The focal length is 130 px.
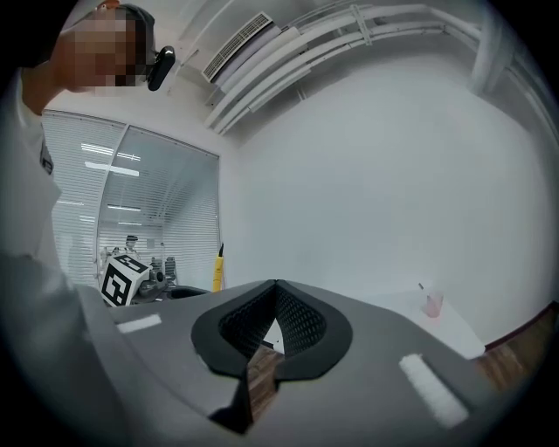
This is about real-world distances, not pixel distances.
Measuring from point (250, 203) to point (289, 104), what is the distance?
106.9 cm

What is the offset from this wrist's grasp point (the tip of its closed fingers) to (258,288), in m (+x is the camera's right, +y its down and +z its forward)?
(-0.010, 0.000, -0.011)

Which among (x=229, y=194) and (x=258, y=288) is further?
(x=229, y=194)

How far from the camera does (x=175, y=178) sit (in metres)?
0.895

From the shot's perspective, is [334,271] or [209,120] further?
[209,120]

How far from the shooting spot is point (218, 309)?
0.061 m

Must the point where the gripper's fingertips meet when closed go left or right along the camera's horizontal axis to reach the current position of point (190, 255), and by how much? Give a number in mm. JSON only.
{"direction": "left", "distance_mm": 698}

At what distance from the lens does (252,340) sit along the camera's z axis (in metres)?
0.072

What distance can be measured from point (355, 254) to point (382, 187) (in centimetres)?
43.2

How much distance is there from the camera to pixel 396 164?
588mm

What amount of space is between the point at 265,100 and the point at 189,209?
4.083ft

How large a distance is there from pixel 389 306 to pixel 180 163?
184.9 centimetres

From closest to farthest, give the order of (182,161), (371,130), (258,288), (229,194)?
(258,288) < (371,130) < (182,161) < (229,194)

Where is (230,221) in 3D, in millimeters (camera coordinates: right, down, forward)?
(-480, 4, 1215)

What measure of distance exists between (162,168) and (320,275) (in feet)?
4.773

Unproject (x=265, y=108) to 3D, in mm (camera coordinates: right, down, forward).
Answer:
(-173, -1275, 1228)

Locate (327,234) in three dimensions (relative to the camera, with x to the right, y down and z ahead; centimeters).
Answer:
(31.2, 8.9, 83.2)

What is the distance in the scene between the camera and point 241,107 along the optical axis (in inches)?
40.01

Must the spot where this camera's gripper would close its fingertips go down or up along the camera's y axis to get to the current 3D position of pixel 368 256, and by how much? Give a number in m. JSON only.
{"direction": "down", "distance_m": 0.158}

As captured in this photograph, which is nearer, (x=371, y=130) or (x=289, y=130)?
(x=371, y=130)

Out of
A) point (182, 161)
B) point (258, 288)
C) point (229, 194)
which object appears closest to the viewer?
point (258, 288)

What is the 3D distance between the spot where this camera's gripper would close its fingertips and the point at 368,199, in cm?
81.4

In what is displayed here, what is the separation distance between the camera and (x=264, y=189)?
1.156 metres

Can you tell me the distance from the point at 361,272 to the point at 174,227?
1341 mm

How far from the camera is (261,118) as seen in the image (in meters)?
1.243

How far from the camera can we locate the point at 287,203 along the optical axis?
39.62 inches

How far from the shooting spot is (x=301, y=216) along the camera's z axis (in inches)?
36.88
